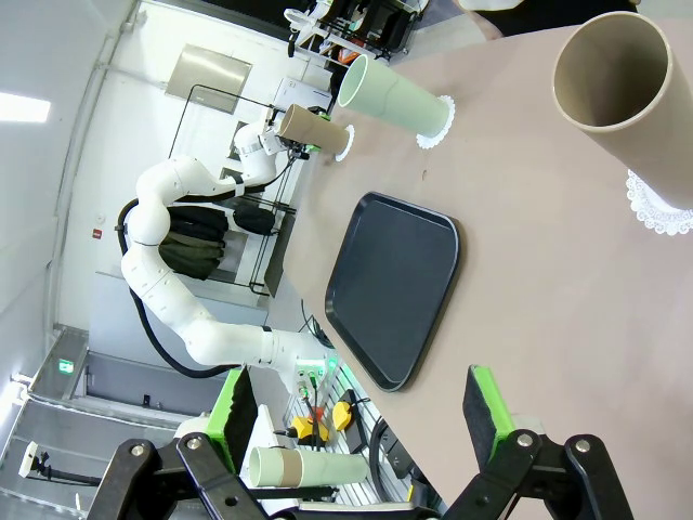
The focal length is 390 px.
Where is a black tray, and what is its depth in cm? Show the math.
Pixel: (393, 273)
Edge pixels: (362, 364), (416, 207)
Size in pixels = sqrt((416 - 362)^2 + (364 - 207)^2) = 166 px
Real size ≈ 26.4 cm
Distance = focal length * real size / size in pixels = 390 * 26.4 / 166 = 62.0 cm
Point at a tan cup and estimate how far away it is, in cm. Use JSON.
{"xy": [304, 127], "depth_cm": 88.0}
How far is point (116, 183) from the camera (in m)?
3.673
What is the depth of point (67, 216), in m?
3.547
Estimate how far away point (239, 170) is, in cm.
410.8
